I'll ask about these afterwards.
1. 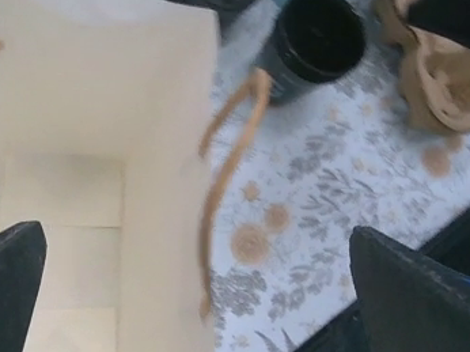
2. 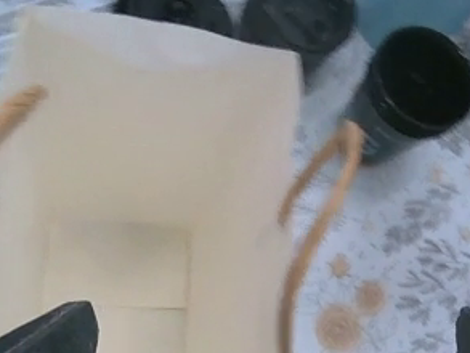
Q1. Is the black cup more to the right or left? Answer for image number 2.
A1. right

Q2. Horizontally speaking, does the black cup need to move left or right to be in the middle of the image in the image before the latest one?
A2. left

